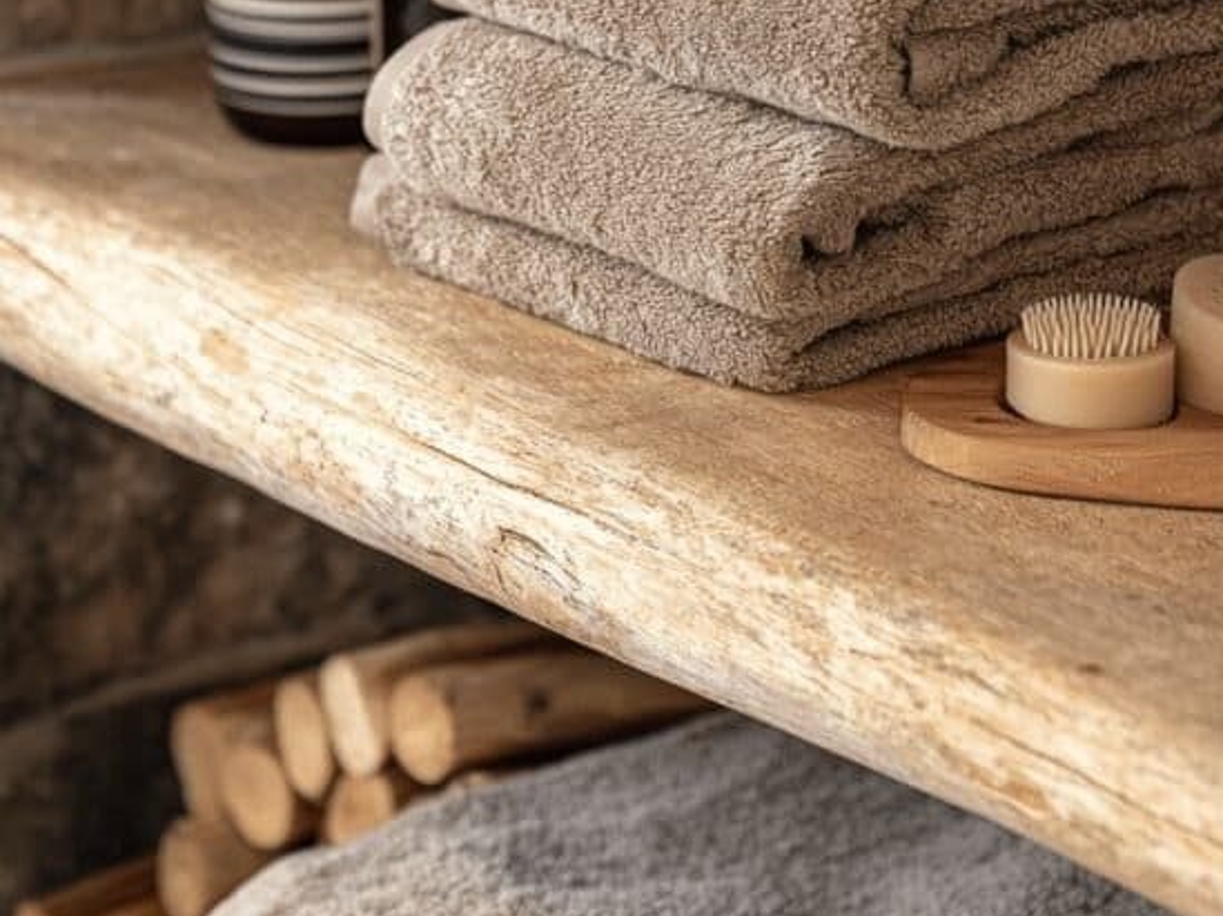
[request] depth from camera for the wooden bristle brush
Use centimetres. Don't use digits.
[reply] One hundred sixty-five centimetres
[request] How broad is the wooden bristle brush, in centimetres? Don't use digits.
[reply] Six centimetres
